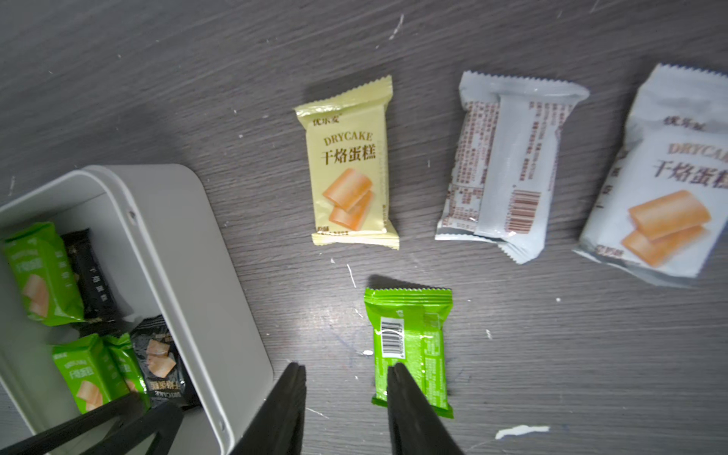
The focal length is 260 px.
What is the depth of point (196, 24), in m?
0.16
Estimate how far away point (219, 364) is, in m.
0.16
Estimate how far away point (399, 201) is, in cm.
15.7
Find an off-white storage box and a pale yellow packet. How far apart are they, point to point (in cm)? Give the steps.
Off-white storage box: at (145, 211), depth ≈ 13.9 cm
Pale yellow packet: at (345, 124), depth ≈ 14.0 cm
Difference across the image ≈ 11.7 cm
Depth difference = 14.0 - 13.9 = 0.1 cm
Total distance = √(difference across the image² + depth difference²) = √(11.7² + 0.1²) = 11.7 cm
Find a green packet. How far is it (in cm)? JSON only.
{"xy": [408, 313], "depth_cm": 16.2}
